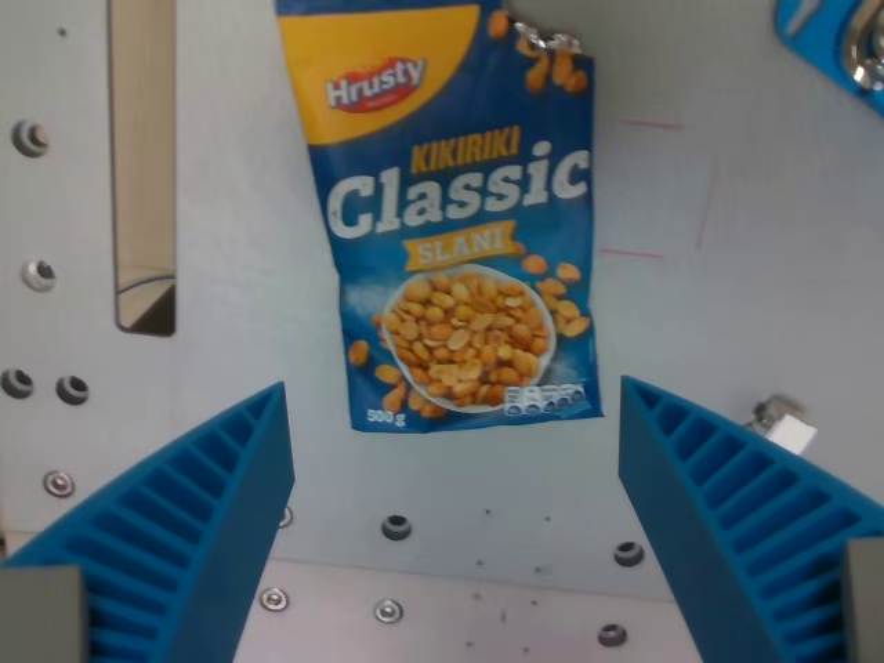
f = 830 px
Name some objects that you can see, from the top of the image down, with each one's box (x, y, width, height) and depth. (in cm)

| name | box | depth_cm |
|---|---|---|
| blue peanut bag | [278, 0, 324, 432] | 37.9 |
| blue plastic bracket | [775, 0, 109, 115] | 39.1 |
| white connector | [765, 414, 53, 40] | 45.2 |

